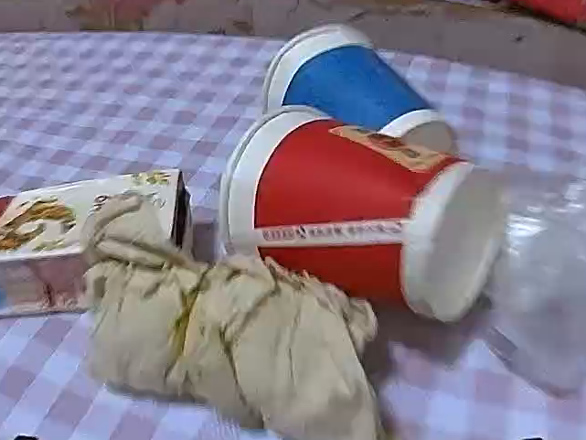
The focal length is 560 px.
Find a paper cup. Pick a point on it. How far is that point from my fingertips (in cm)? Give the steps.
Where the fingertips would meet: pixel (280, 437), depth ≈ 12.9 cm
Paper cup: pixel (384, 217), depth ≈ 16.4 cm
Forward = object depth - fingertip depth = 16.4 - 12.9 = 3.5 cm
Right of the fingertips ≈ 3.1 cm
Down from the fingertips ≈ -5.6 cm
Total distance = √(forward² + right² + down²) = √(3.5² + 3.1² + (-5.6)²) = 7.3 cm
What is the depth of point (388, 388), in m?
0.195
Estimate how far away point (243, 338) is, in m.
0.173
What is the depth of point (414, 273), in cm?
16.3
